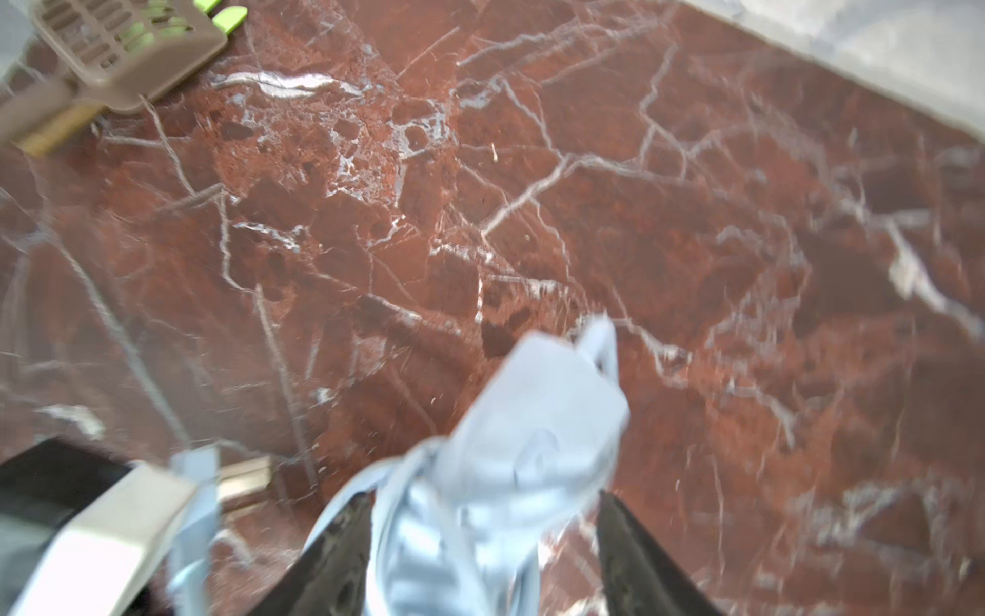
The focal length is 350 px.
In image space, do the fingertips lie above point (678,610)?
Yes.

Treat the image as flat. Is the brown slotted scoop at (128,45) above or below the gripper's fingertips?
The brown slotted scoop at (128,45) appears above the gripper's fingertips in the image.

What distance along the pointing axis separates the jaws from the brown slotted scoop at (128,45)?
It's 23 cm.

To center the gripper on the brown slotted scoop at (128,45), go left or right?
Looks like left.

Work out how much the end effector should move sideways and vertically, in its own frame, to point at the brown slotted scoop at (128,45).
It's 25 cm to the left and 13 cm up in the gripper's frame.

